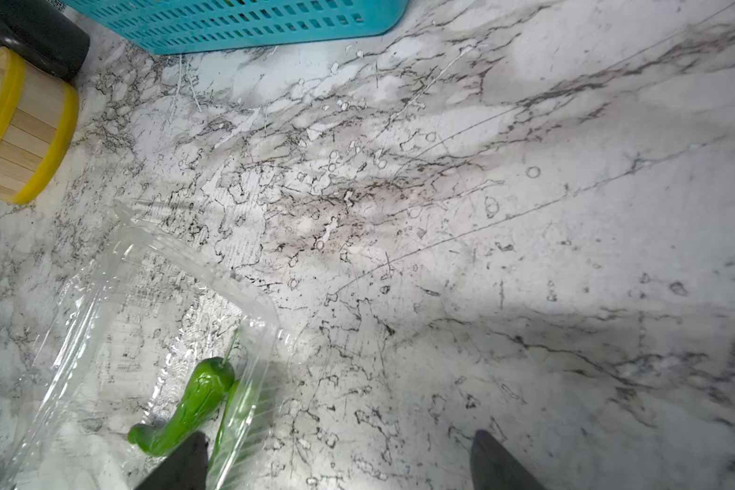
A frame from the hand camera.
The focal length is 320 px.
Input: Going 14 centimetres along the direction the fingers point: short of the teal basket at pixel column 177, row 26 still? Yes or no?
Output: yes
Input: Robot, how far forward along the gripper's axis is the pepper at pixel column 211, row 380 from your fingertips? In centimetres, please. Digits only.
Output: 6.1
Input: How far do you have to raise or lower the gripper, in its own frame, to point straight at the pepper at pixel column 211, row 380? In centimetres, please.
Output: down: 3.3
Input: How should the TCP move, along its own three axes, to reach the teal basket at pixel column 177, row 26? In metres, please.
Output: left: 0.135, up: 0.141, forward: 0.253
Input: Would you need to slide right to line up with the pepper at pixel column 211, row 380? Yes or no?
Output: no
